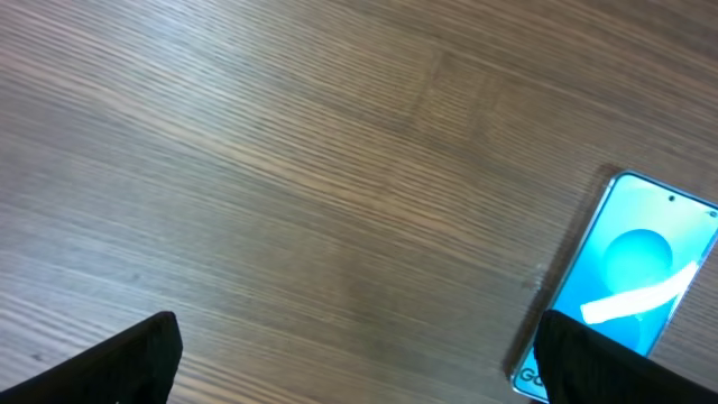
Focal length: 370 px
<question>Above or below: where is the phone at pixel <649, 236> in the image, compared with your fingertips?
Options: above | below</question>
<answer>above</answer>
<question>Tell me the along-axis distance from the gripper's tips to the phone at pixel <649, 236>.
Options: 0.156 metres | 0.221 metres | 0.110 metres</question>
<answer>0.110 metres</answer>
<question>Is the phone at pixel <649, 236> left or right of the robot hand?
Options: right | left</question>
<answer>right</answer>
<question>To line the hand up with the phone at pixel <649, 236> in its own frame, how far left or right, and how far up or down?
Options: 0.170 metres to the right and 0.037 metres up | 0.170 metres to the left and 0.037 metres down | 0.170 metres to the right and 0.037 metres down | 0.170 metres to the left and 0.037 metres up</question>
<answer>0.170 metres to the right and 0.037 metres down</answer>
